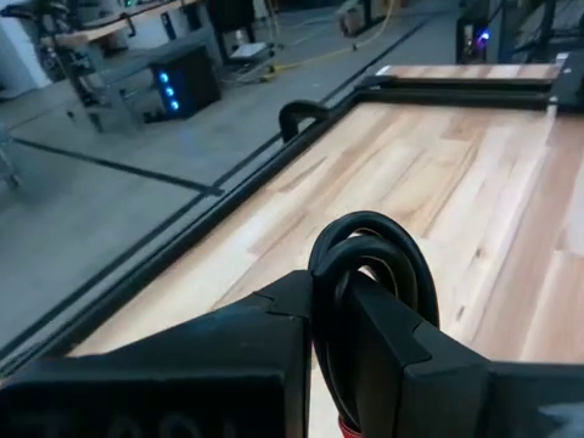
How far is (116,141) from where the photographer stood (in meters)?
3.402

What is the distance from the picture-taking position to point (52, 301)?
1847 mm

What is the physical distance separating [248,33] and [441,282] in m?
4.618

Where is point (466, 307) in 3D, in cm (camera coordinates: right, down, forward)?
(15.0, 7.6, 33.8)

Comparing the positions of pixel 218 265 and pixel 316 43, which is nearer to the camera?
pixel 218 265

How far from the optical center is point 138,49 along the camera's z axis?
11.950 feet

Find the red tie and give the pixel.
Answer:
[351, 432]

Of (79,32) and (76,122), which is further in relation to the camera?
(76,122)

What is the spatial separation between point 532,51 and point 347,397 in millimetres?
2957

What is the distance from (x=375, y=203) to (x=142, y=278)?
28.8cm

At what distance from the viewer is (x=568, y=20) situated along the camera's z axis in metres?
2.468

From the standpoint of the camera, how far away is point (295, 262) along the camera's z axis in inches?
16.95

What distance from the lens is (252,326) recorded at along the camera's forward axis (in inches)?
2.60

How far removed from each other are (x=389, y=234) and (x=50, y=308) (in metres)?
2.095

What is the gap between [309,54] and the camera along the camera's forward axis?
13.496ft

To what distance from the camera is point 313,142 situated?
2.141ft

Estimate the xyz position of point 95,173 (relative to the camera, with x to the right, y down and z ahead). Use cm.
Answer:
(-148.9, -34.5, 295.9)
